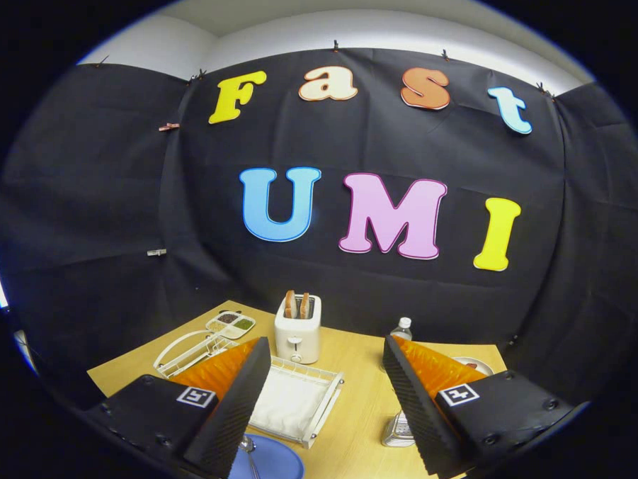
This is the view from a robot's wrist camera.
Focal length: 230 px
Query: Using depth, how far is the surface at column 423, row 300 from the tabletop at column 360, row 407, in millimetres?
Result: 481 mm.
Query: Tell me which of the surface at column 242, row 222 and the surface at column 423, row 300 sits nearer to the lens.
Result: The surface at column 423, row 300.
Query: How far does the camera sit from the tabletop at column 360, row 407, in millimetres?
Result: 394 mm.
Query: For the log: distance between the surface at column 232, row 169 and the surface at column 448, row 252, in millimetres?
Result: 887 mm.
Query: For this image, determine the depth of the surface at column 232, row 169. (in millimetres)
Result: 861 mm.
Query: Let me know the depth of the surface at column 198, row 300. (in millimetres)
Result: 999 mm.
